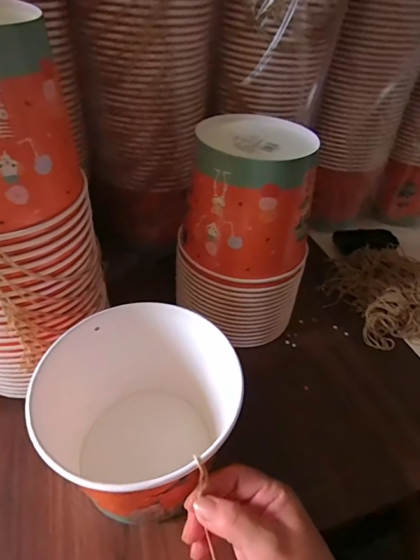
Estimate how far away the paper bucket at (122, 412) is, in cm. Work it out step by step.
Opposite edges: (130, 303), (130, 523)
Physical span ≈ 20.2 cm
Apparent span = 523 - 303 = 220 px
Focal length ≈ 370 px
Distance = focal length * physical span / apparent span = 370 * 20.2 / 220 = 34.0 cm
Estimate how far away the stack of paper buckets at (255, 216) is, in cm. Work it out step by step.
Opposite edges: (273, 116), (234, 347)
Physical span ≈ 28.7 cm
Apparent span = sqrt((273 - 234)^2 + (347 - 116)^2) = 234 px
Distance = focal length * physical span / apparent span = 370 * 28.7 / 234 = 45.4 cm
